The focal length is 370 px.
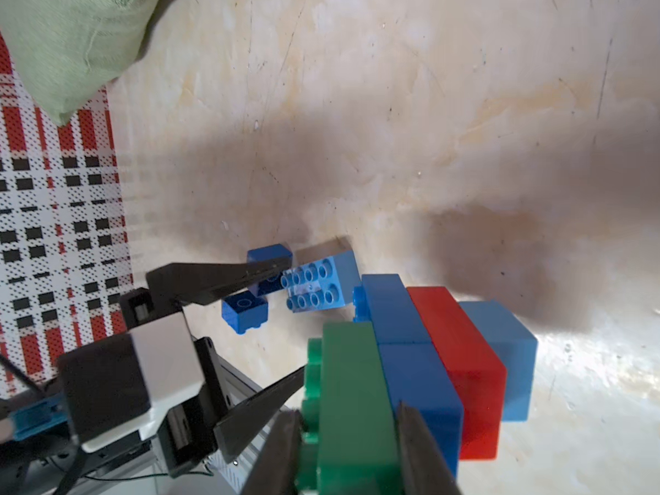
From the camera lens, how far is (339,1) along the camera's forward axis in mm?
226

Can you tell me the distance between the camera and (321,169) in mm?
265

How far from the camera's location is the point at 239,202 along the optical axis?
1.196ft

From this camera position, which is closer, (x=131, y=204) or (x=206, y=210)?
(x=206, y=210)

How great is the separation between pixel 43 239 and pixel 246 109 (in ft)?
1.839

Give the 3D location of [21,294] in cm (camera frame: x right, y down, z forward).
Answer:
(-53.0, 7.3, 66.1)

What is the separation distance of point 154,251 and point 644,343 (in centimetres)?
60.9

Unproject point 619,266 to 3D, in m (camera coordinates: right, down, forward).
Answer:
(0.115, 0.007, 0.142)

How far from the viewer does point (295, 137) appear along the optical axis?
28.1 centimetres

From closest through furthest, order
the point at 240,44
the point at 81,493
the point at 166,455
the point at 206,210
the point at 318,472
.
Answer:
1. the point at 318,472
2. the point at 166,455
3. the point at 240,44
4. the point at 206,210
5. the point at 81,493

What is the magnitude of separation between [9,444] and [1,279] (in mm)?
600

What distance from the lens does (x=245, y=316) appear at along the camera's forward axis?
343 millimetres

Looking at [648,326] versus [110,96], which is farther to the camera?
[110,96]

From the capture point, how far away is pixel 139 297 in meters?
0.237

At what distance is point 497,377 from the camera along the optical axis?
0.367 ft

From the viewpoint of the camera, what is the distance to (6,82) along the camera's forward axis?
0.618 m

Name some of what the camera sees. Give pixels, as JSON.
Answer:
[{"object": "green brick", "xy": [355, 390]}]

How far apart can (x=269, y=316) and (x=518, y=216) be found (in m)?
0.248
